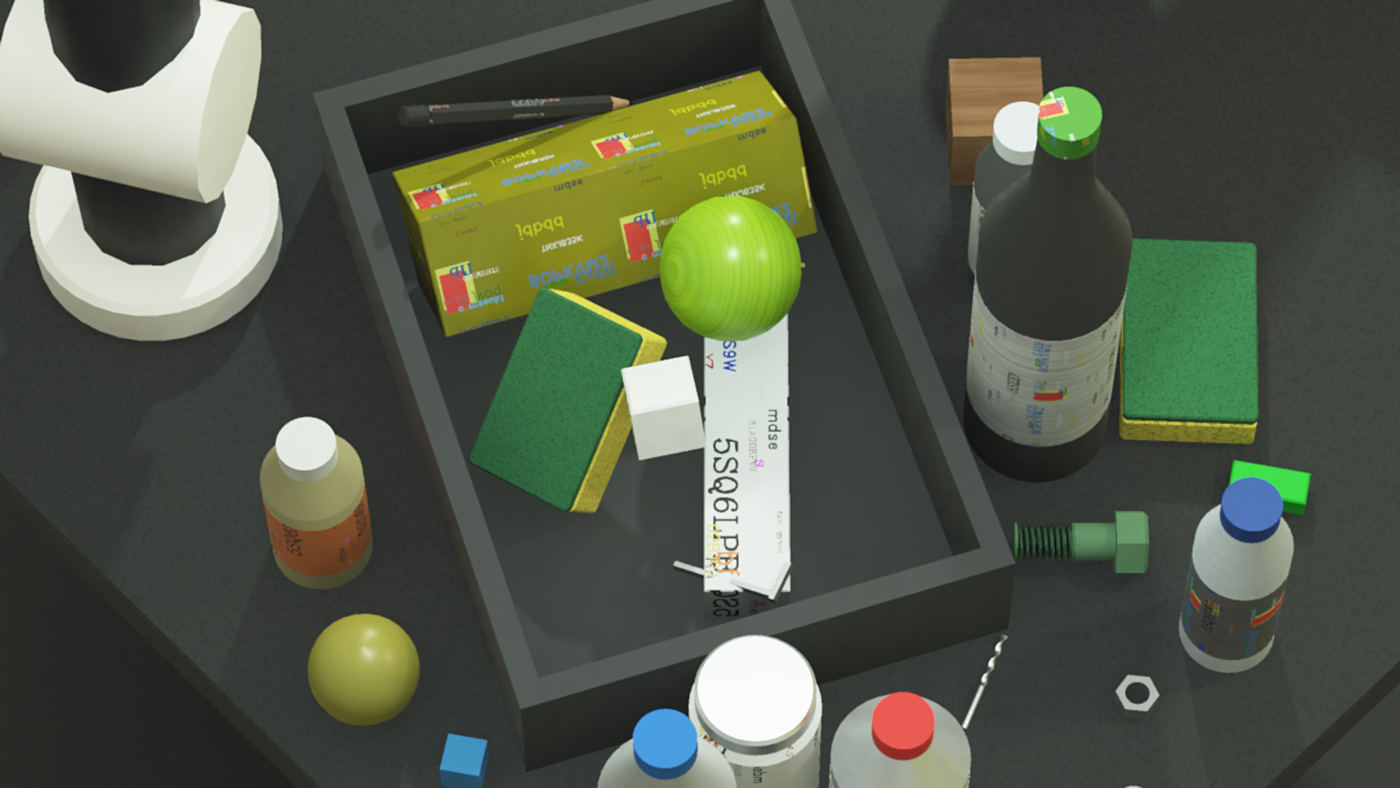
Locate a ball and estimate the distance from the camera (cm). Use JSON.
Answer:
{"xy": [363, 669], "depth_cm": 236.6}

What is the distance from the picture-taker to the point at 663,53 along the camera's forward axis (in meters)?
2.558

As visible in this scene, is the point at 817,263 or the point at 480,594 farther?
the point at 817,263

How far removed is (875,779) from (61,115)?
53.1 centimetres

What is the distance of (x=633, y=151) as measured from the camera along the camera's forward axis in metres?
2.469

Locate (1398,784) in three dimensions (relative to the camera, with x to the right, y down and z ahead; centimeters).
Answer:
(45.9, 25.7, 309.8)

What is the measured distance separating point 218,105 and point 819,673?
1.379ft

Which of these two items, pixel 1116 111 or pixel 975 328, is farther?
pixel 1116 111

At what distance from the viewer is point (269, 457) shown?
2391 mm

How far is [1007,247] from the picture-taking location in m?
2.308

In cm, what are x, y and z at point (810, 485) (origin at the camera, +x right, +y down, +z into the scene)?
(5.8, 4.8, 247.3)

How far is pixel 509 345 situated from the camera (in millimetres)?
2515

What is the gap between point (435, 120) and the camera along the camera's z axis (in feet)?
8.072

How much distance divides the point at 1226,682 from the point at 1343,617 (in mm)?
73

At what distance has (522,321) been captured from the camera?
2.522 m

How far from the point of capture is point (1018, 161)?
241.5 cm

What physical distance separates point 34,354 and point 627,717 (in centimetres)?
39.3
